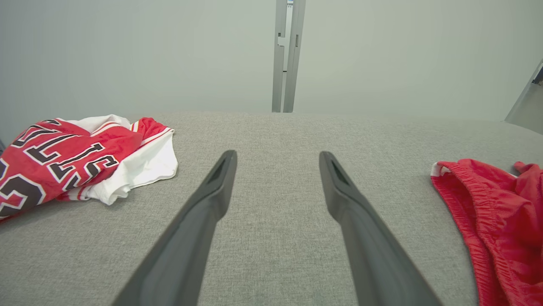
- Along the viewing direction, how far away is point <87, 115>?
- around 0.719 metres
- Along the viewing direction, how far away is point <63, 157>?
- around 0.224 metres
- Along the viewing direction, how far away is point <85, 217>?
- around 0.212 metres
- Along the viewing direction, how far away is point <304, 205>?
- around 0.233 metres
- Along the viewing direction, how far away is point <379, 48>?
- around 0.673 metres
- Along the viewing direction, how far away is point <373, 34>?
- around 0.648 metres
